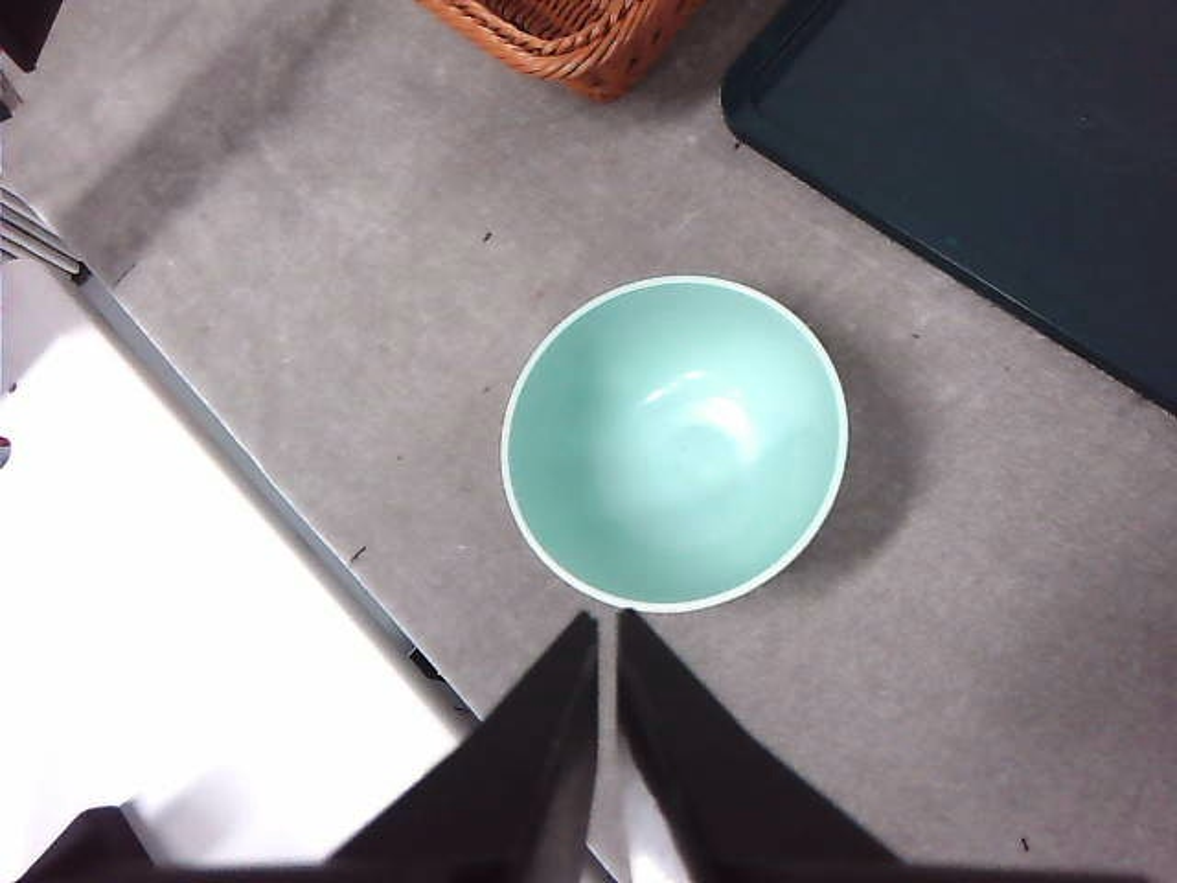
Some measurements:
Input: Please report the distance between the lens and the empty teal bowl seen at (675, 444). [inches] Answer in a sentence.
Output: The distance between the lens and the empty teal bowl seen at (675, 444) is 13.2 inches.
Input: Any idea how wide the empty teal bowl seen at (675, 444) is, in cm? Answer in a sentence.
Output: The empty teal bowl seen at (675, 444) has a width of 11.5 centimetres.
